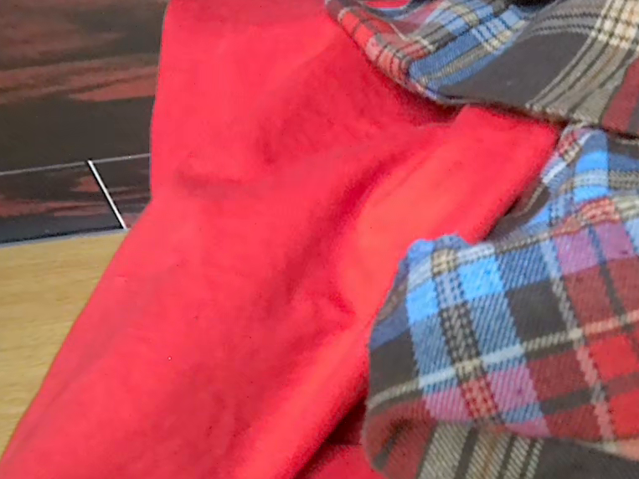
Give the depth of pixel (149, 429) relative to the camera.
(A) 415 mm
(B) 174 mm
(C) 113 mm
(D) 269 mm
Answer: B
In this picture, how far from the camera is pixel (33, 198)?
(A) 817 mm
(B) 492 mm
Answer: B
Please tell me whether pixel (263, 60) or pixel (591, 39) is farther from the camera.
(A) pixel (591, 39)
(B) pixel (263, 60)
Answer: B
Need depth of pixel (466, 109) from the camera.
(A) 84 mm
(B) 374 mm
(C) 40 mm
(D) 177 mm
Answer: D
